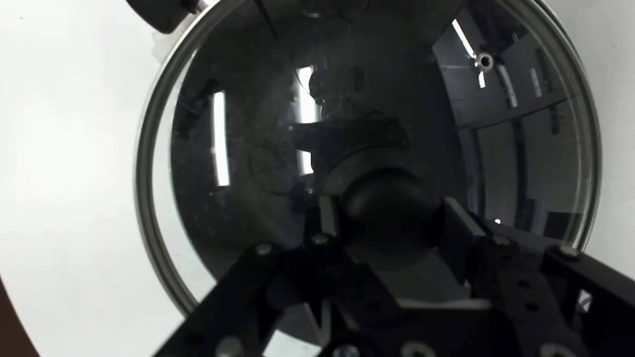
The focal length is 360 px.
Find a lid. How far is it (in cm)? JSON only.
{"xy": [316, 90], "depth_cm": 19.4}
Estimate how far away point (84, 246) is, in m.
0.354
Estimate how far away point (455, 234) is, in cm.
14.6
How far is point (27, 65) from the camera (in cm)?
31.4
